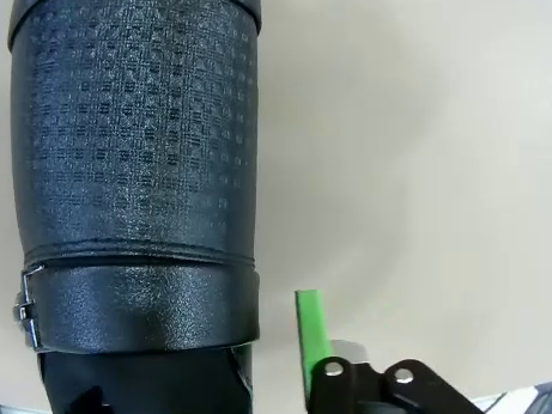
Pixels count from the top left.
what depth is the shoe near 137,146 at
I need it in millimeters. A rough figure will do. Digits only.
101

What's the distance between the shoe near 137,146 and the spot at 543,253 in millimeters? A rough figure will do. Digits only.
241

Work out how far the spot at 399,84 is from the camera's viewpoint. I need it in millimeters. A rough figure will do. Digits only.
169

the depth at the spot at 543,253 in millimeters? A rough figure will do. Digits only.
232

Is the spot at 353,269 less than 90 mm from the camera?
Nope.

